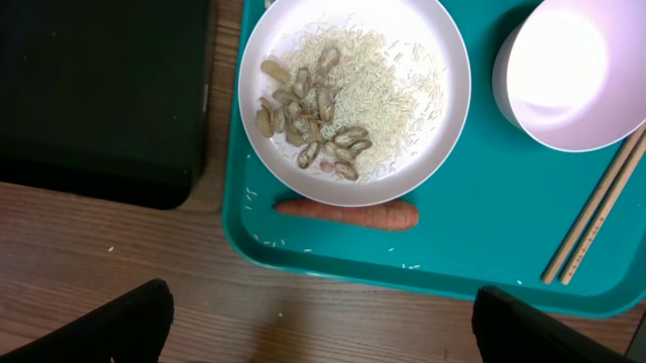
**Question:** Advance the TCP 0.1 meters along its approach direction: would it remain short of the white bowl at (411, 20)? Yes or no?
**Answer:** Yes.

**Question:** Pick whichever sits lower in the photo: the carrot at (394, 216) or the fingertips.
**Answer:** The fingertips.

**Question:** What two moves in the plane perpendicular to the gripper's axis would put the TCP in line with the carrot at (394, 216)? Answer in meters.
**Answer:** Right: 0.061 meters, down: 0.079 meters.

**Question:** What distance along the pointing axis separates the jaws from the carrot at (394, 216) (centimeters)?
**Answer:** 17.1 centimeters.

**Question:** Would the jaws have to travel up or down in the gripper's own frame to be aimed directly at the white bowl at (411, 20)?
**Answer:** Up.

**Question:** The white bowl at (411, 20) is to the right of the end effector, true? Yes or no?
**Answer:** Yes.

